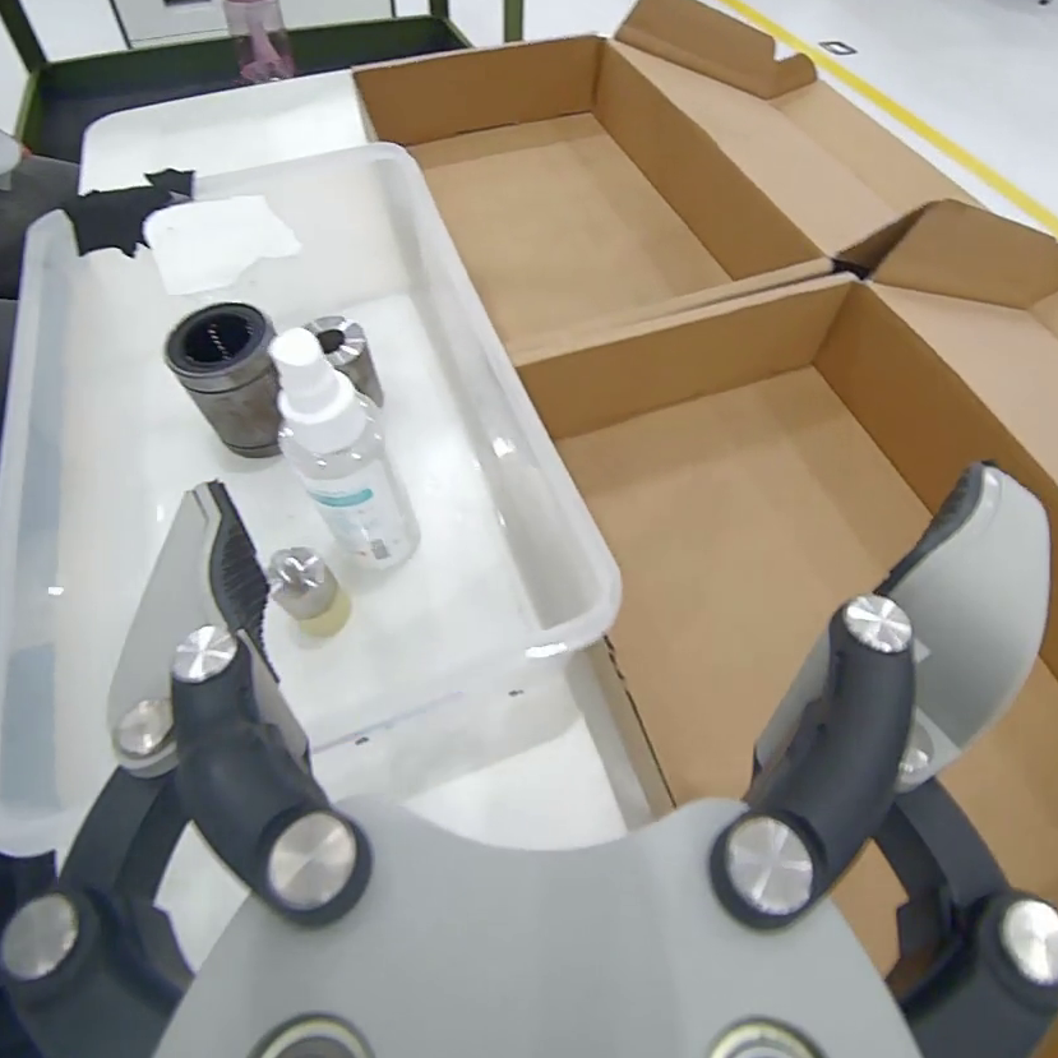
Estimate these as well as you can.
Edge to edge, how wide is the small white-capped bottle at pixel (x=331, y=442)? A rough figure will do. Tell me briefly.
Something like 4 cm.
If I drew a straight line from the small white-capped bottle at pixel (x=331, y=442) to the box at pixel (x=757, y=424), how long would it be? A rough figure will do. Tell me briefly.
Close to 24 cm.
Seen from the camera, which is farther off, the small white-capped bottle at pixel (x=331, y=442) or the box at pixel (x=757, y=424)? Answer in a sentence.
The box is deeper.
